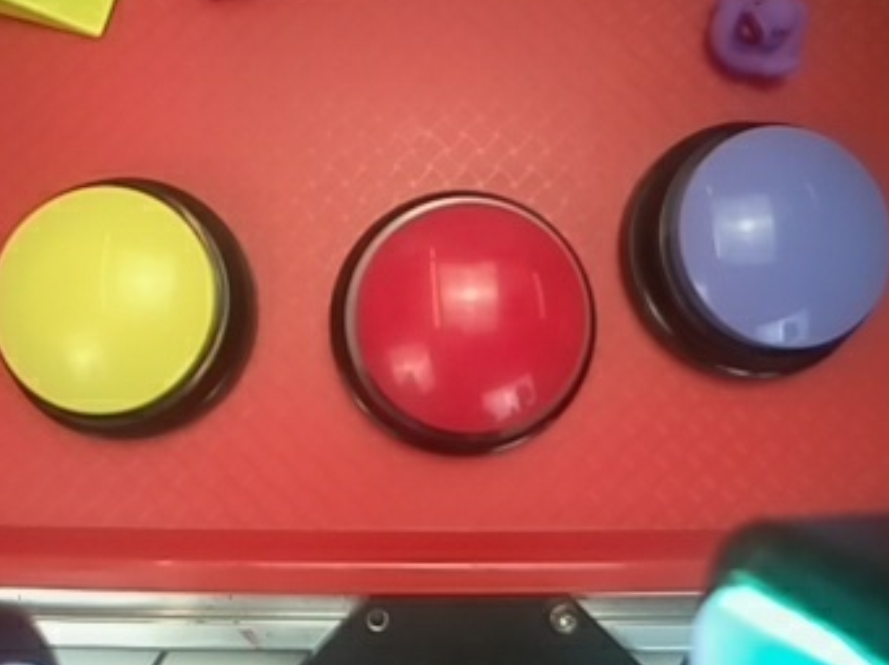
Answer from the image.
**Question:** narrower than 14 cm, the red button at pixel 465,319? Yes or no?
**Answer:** yes

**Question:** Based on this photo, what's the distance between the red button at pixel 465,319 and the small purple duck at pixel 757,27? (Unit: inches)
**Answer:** 5.7 in

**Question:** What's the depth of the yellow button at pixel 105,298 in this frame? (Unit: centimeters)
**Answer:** 25.7 cm

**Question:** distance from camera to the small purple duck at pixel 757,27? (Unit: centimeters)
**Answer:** 28.5 cm

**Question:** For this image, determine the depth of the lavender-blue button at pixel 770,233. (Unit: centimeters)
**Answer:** 26.4 cm

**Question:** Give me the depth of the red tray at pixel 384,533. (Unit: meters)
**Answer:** 0.287 m

